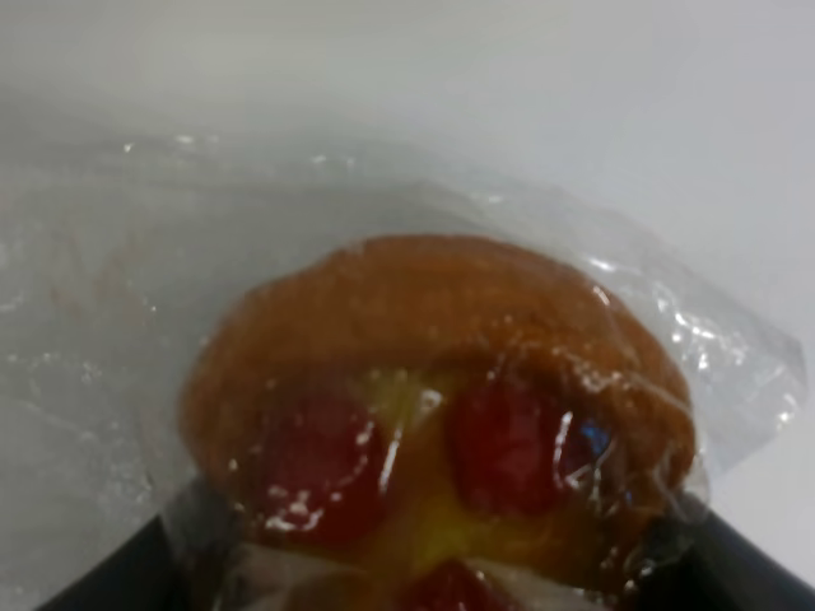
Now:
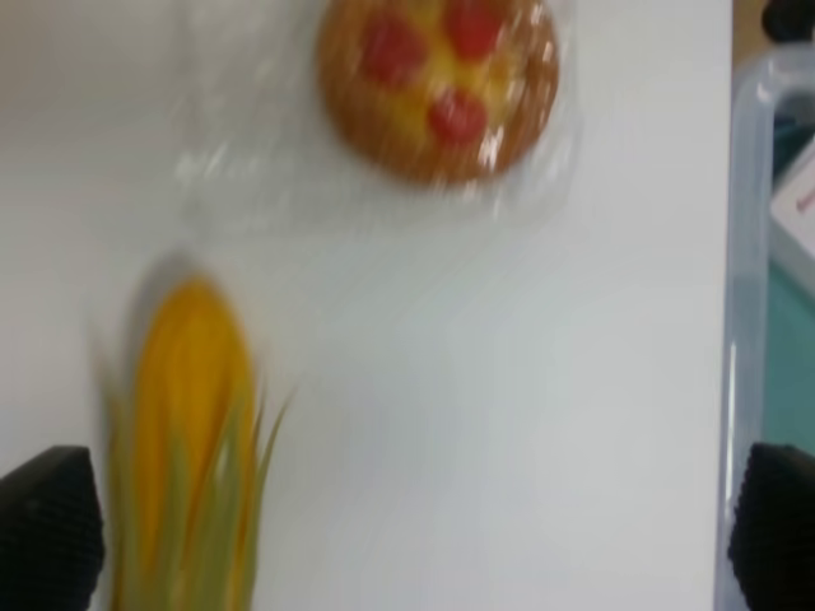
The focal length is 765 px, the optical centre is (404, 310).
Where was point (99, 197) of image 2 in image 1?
out of view
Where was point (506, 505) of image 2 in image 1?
out of view
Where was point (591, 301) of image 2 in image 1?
out of view
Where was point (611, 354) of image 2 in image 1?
out of view
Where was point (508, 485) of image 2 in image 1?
out of view
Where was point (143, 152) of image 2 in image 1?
out of view
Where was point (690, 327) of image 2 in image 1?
out of view
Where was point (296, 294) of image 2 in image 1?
out of view
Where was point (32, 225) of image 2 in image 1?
out of view
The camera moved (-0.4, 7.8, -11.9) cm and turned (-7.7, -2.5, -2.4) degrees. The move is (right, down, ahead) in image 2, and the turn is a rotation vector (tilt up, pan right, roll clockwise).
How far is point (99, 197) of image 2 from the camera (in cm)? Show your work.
Same point in image 1: out of view, so can't triangulate
Estimated depth ≈ 24.4 cm
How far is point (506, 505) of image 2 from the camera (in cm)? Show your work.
Same point in image 1: out of view, so can't triangulate
Estimated depth ≈ 28.3 cm
